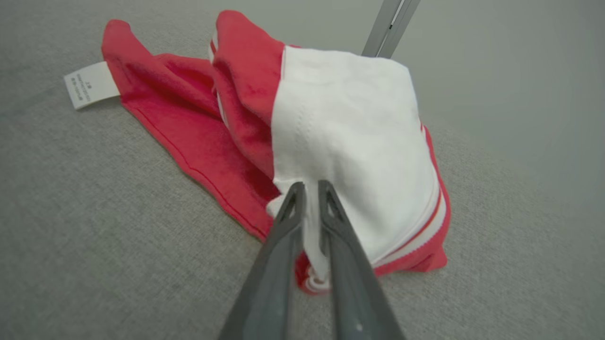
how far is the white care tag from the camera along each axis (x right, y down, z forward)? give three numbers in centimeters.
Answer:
[-15.0, -6.1, 16.0]
